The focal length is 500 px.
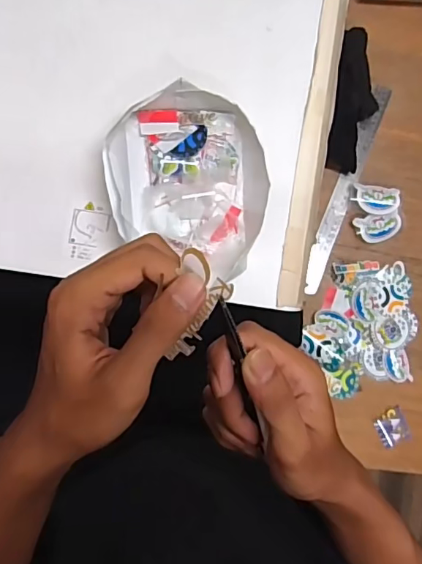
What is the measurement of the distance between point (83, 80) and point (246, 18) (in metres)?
0.190

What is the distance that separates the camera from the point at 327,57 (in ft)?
1.786

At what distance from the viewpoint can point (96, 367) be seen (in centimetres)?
25.7

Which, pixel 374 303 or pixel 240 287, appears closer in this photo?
pixel 240 287

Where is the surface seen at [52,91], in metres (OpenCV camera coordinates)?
(-0.159, -0.191, 0.503)

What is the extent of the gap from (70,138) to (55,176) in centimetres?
4.2

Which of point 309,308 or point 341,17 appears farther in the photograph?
point 309,308

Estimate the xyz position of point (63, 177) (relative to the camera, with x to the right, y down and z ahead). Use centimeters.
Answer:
(-15.1, -10.7, 51.7)

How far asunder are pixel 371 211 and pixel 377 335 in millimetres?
177

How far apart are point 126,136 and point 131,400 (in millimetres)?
340

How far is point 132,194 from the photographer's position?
0.513 meters

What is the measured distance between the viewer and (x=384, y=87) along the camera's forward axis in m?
0.708

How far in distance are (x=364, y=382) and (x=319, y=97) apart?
400mm

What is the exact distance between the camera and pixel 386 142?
72.2 centimetres

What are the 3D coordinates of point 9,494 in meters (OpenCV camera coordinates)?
(-0.107, 0.113, 0.279)

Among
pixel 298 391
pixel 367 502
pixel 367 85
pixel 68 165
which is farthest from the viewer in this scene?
pixel 367 85

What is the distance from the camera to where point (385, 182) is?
2.385ft

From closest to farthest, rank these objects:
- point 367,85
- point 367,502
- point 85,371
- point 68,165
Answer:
point 85,371, point 367,502, point 68,165, point 367,85

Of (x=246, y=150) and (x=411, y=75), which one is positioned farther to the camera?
(x=411, y=75)

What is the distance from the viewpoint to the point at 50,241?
52.2 cm

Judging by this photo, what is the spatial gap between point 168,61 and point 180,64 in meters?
0.013

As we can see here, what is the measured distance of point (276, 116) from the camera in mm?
539

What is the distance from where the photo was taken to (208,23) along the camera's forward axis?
533mm
